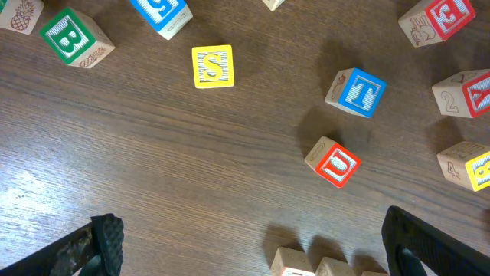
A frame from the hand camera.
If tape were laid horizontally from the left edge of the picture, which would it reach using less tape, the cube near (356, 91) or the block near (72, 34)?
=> The block.
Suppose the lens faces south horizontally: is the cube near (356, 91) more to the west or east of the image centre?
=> West.
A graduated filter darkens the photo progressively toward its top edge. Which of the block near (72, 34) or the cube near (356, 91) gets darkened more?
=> The block.
